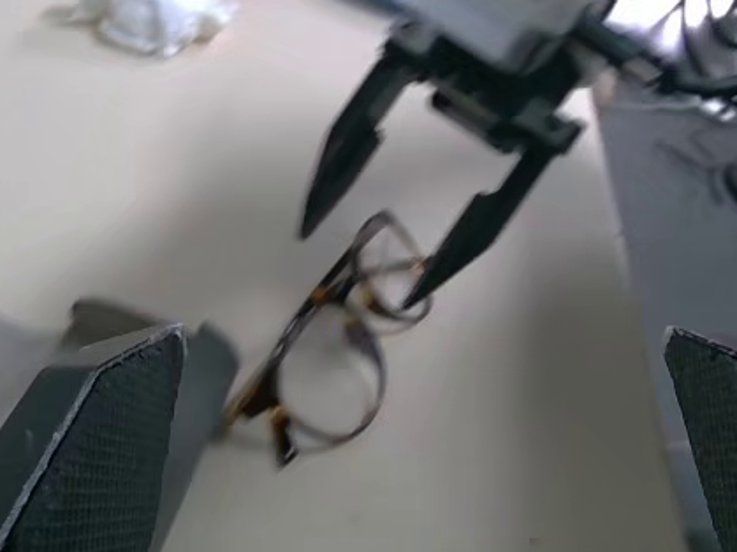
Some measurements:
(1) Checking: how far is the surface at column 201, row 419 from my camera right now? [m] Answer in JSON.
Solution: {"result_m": 0.217}
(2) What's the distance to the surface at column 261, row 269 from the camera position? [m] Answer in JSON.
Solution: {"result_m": 0.291}
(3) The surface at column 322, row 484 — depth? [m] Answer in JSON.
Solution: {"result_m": 0.229}
